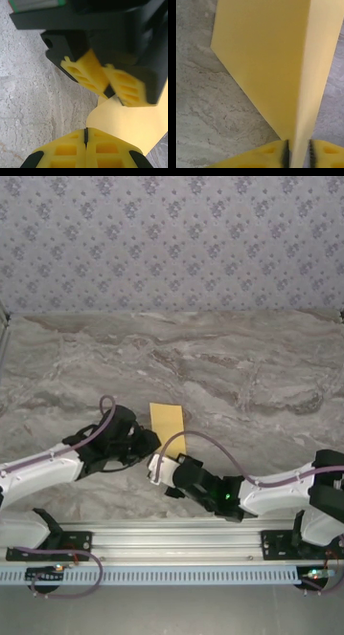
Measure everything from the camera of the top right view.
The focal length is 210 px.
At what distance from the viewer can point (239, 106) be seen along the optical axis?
0.15 m

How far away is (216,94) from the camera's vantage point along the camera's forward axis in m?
0.14

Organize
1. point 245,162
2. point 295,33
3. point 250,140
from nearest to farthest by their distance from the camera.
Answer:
point 245,162 < point 295,33 < point 250,140

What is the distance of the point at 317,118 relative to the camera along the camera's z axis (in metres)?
0.21

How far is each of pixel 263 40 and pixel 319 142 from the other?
2.24 inches

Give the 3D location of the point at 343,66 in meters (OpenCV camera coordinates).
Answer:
(0.091, -0.020, 0.216)

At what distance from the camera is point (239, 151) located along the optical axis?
16.4 centimetres

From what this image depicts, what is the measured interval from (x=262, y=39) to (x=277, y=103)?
3.4 centimetres

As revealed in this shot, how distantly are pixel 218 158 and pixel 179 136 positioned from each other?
34 mm

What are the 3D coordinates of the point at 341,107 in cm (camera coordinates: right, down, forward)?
(9.3, 2.7, 23.1)

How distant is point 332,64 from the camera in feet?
0.67

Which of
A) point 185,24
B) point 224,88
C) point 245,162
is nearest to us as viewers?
point 245,162

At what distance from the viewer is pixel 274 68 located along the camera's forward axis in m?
0.11

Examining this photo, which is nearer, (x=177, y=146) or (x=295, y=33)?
(x=295, y=33)

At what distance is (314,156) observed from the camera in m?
0.07

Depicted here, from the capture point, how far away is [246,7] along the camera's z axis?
112 millimetres

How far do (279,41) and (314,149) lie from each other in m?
0.05

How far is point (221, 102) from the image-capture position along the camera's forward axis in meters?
0.15

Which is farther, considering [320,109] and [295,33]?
[320,109]

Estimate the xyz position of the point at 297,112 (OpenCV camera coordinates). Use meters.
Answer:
(0.018, 0.013, 0.098)

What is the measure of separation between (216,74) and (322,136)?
0.14 meters

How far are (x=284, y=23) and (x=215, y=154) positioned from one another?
0.10 m

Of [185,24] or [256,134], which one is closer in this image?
[185,24]
